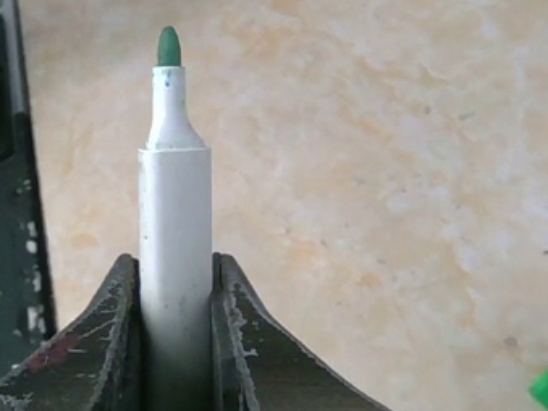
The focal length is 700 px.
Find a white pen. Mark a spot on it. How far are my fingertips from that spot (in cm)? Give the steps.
Where the fingertips would meet: pixel (183, 270), depth ≈ 14.9 cm
White pen: pixel (175, 156), depth ≈ 11.4 cm
Ahead = object depth - fingertip depth = 11.4 - 14.9 = -3.5 cm
Right of the fingertips ≈ 0.0 cm
Down from the fingertips ≈ -2.3 cm
Straight-line distance = √(ahead² + right² + down²) = √((-3.5)² + 0.0² + (-2.3)²) = 4.2 cm
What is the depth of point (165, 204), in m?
0.114
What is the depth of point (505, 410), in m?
0.359
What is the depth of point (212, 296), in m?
0.120
